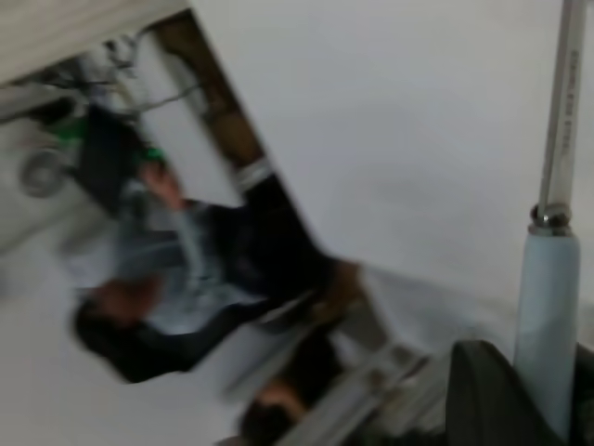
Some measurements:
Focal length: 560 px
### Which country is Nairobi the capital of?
Kenya

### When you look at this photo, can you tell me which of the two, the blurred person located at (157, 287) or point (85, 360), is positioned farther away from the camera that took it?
point (85, 360)

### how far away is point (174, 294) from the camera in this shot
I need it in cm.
203

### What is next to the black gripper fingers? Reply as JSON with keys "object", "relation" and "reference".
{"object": "pale blue handle", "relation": "next to", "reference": "black gripper fingers"}

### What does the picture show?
A utensil with a pale blue handle is held upright at the right by a black gripper, with a white surface and a blurred, tilted view of a seated person behind it.

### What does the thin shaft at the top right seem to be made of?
It seems to be made of stainless steel.

